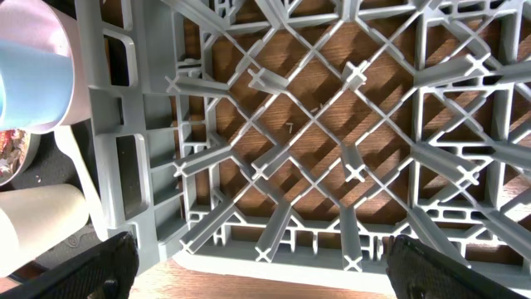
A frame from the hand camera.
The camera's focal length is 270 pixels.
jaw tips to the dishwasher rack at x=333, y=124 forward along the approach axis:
15.0 cm
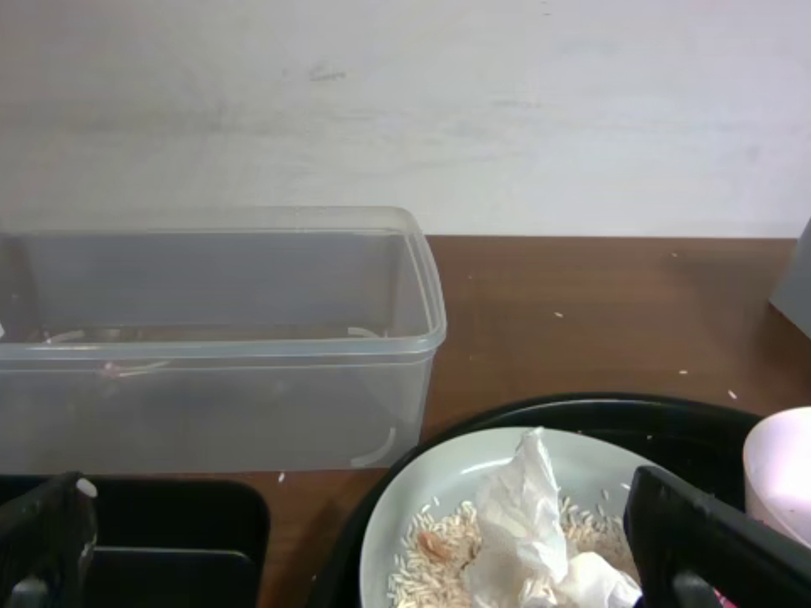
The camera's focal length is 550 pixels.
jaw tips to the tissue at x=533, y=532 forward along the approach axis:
8.6 cm
